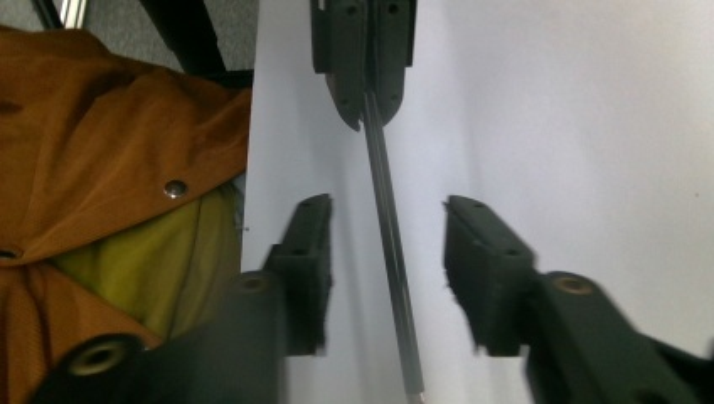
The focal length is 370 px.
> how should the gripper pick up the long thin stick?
grip it gently across its narrow sides
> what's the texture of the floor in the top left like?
speckled grey, like carpet
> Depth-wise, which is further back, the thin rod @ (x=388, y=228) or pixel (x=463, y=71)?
Pixel (x=463, y=71)
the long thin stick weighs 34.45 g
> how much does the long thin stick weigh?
34.45 g
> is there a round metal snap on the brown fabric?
yes, there's a shiny round snap on it.
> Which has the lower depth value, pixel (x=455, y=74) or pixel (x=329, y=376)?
Pixel (x=329, y=376)
